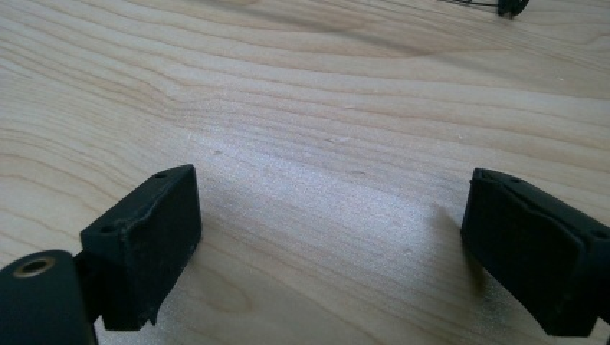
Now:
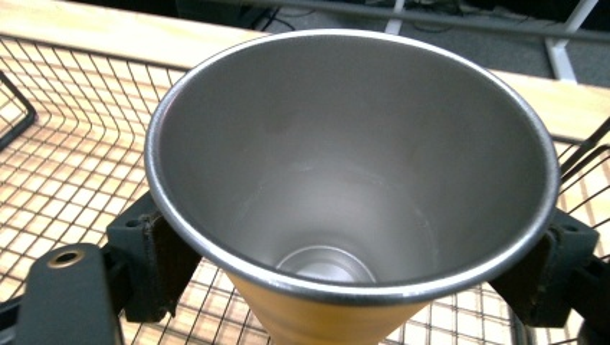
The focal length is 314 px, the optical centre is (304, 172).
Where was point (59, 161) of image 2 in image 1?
out of view
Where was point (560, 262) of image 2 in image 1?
on the gripper
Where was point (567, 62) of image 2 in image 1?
out of view
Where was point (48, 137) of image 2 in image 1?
out of view
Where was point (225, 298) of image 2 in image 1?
out of view
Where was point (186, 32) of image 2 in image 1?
out of view
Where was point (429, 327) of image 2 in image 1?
out of view
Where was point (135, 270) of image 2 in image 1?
on the gripper
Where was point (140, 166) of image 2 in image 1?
out of view
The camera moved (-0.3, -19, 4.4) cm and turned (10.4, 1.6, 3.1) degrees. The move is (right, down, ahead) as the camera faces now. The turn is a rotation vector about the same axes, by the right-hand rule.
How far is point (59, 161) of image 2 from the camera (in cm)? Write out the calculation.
Match in image 1: out of view, so can't triangulate
Depth: about 22.4 cm
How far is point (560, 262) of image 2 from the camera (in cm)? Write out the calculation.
Match in image 1: it moves with the camera, so can't triangulate
Depth: about 6.4 cm
